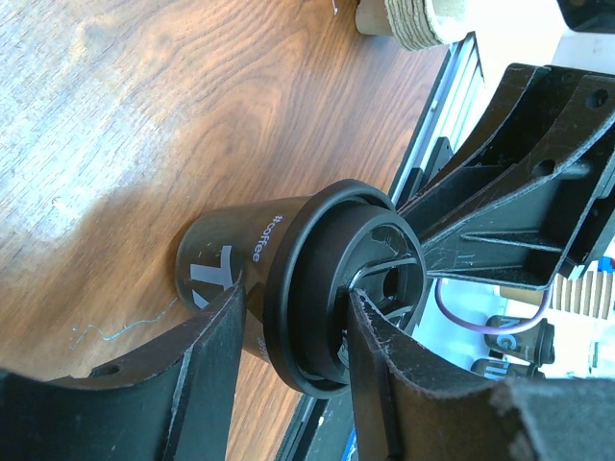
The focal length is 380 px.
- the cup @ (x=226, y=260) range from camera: 6 inches
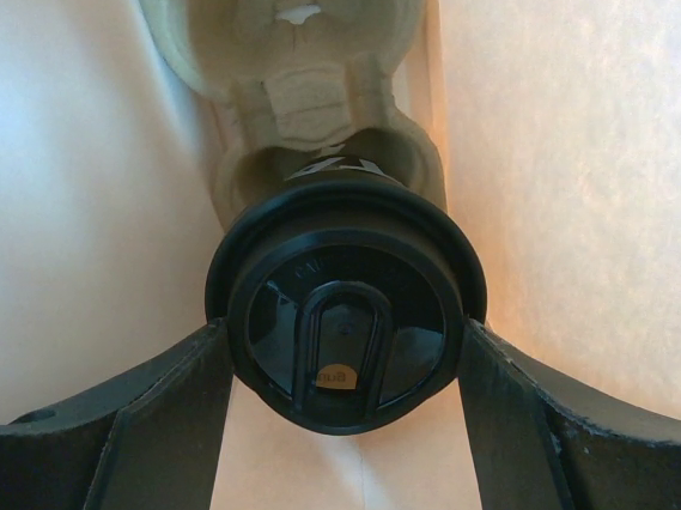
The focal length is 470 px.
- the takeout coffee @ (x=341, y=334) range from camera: 5 inches
